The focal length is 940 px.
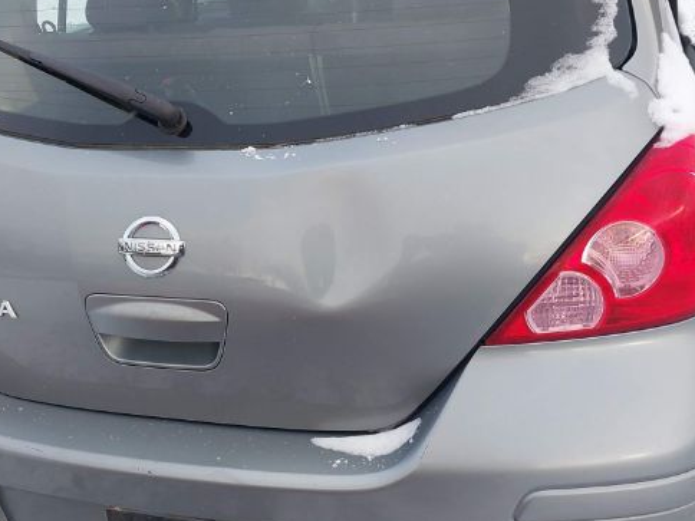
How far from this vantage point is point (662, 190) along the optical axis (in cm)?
161

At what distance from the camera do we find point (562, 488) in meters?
1.54

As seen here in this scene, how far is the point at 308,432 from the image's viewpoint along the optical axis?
166 cm

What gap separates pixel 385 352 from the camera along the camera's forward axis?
1.58 metres

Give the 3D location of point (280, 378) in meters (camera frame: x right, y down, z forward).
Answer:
(-0.12, 0.20, 1.61)

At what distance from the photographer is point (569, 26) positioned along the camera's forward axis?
66.1 inches

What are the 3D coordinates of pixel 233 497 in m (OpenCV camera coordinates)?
(-0.20, 0.41, 1.63)

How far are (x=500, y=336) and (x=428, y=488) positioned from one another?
274mm

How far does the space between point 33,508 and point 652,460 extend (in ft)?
3.67

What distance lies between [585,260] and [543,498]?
39 cm

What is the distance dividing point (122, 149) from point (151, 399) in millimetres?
458

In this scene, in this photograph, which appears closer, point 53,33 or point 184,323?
point 184,323

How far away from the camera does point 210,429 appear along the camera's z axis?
5.52ft

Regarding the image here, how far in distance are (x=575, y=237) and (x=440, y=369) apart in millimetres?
307

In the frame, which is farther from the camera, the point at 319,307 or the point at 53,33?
the point at 53,33

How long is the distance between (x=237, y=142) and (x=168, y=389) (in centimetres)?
46

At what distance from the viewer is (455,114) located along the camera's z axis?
5.27ft

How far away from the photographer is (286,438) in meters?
1.66

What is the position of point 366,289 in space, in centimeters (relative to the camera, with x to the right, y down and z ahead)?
(3, 5, 155)

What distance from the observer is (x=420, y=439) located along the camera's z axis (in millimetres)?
1586
